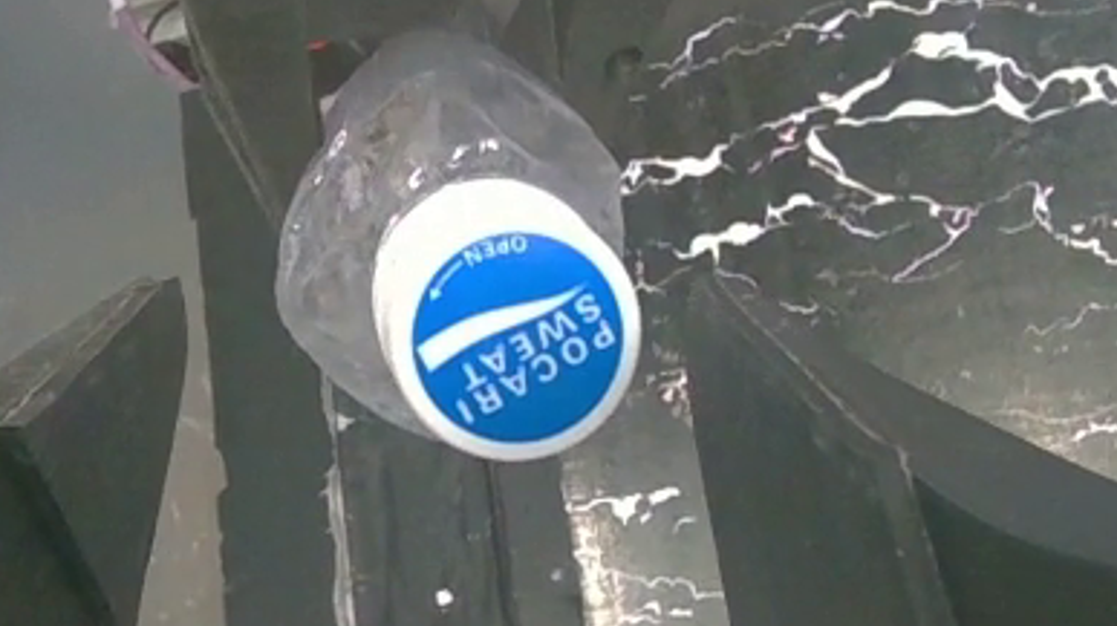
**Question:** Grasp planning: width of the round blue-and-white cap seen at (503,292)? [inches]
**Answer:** about 1.3 inches

